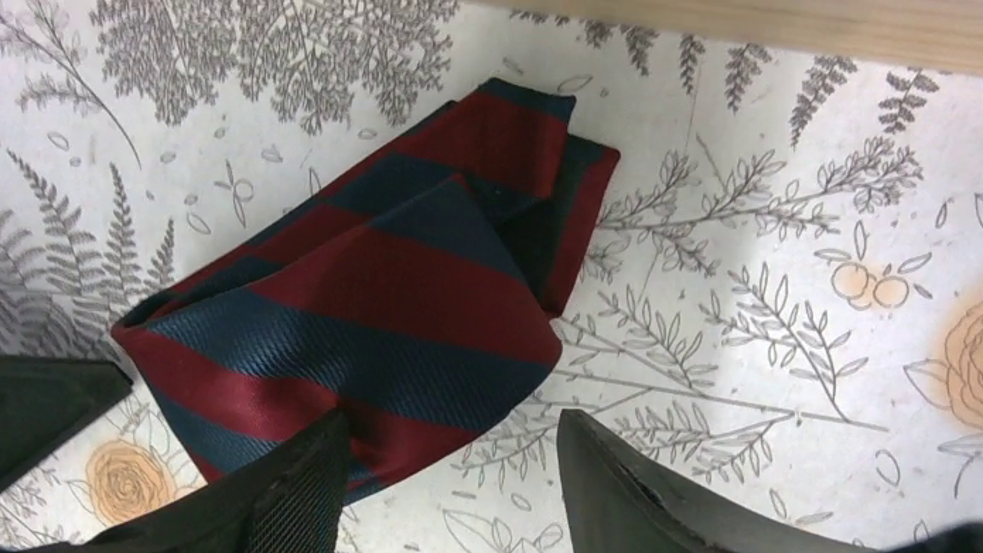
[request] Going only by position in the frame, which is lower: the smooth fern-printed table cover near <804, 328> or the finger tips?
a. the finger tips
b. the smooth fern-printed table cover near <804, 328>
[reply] a.
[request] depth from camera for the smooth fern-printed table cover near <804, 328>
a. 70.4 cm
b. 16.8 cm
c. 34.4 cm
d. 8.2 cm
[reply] b.
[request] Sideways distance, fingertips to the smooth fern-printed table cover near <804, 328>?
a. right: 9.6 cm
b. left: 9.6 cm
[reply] a.
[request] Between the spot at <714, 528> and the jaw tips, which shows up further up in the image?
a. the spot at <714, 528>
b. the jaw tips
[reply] b.
